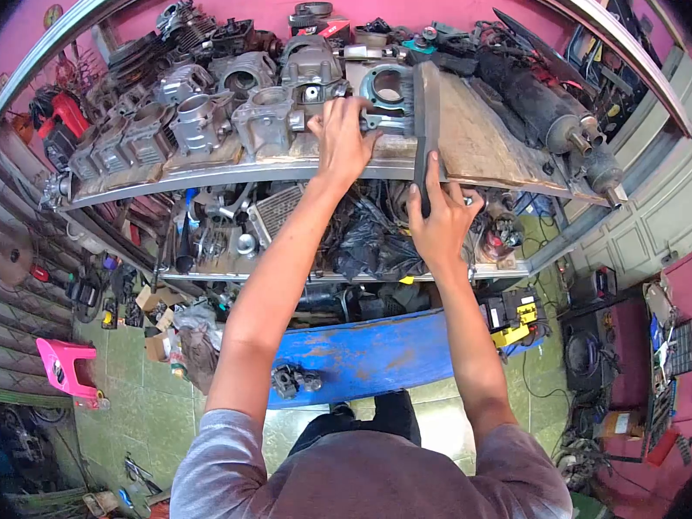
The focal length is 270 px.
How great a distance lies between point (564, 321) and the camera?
4.450ft

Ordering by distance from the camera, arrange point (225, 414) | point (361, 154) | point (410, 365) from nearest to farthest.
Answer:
point (225, 414), point (361, 154), point (410, 365)

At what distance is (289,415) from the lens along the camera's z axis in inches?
46.98

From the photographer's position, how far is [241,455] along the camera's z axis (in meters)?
0.19

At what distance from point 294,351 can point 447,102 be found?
0.88 metres

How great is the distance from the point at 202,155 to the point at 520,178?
0.60 metres

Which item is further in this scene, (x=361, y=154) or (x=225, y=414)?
(x=361, y=154)

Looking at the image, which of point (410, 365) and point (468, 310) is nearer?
point (468, 310)

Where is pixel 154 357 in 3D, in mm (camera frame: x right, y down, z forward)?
(-1091, 559, 1170)

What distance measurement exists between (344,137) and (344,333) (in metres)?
0.71

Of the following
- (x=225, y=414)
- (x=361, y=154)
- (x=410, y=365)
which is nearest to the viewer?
(x=225, y=414)

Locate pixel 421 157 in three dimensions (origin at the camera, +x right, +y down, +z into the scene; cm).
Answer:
(10.3, -13.8, 33.7)

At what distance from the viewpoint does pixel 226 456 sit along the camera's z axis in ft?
0.60

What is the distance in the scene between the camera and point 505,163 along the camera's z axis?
43.7cm

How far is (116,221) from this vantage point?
72.9 cm

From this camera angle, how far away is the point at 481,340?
34.2 cm

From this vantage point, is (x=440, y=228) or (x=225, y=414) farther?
(x=440, y=228)

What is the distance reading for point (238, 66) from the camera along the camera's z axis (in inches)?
15.91

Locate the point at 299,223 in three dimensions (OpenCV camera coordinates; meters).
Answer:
(-0.062, -0.048, 0.348)

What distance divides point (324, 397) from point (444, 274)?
0.67 meters

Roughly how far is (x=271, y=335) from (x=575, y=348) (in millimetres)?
1874

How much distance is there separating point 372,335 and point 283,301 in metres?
0.63

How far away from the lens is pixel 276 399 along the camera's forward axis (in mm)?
744
